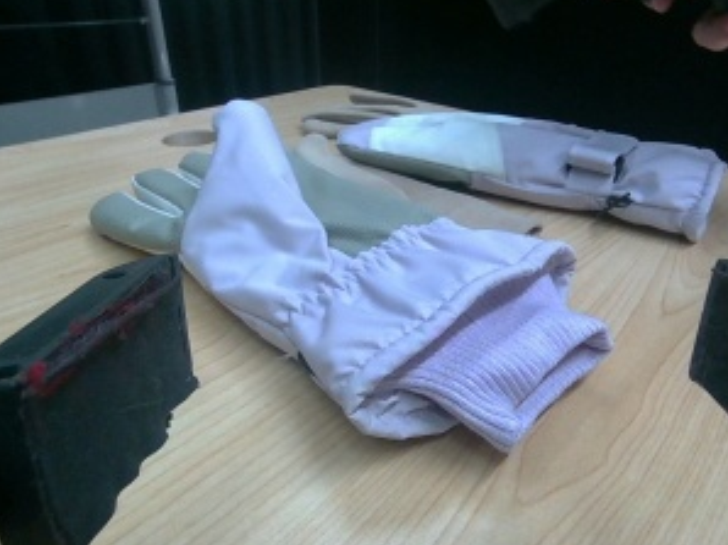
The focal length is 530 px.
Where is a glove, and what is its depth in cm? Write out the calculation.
Pixel: (550, 164)
Endpoints: (373, 119), (711, 198)
Span in the image = √((711 - 373)² + (198 - 119)²) = 347 px
True span ≈ 21.5 cm
Distance = focal length · true span / span in the image = 530 · 21.5 / 347 = 32.8 cm
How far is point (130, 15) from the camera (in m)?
1.413
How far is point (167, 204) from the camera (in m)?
0.280
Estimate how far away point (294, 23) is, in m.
1.488
